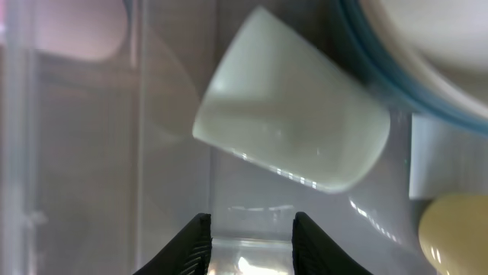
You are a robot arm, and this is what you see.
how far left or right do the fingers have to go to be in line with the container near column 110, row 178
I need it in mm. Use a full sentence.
Measured left/right from the fingertips, the container near column 110, row 178 sits 105 mm left.
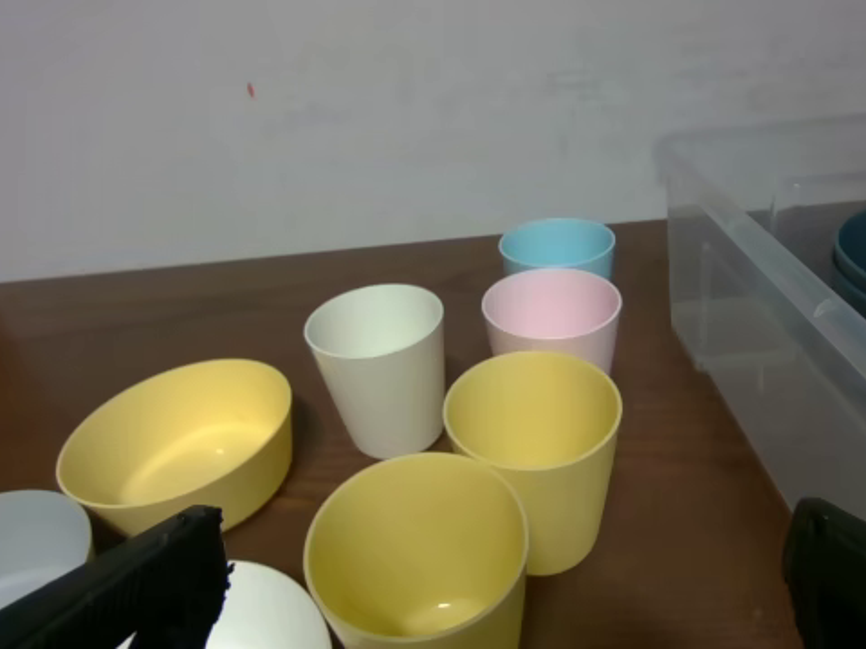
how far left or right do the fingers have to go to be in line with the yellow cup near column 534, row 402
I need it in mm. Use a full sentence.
Measured left/right from the fingertips, the yellow cup near column 534, row 402 sits 21 mm right.
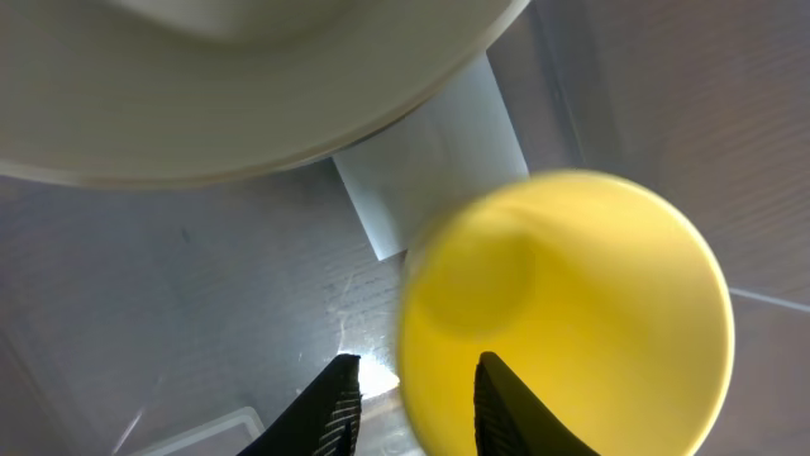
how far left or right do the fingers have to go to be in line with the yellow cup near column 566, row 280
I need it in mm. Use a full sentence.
Measured left/right from the fingertips, the yellow cup near column 566, row 280 sits 57 mm right.
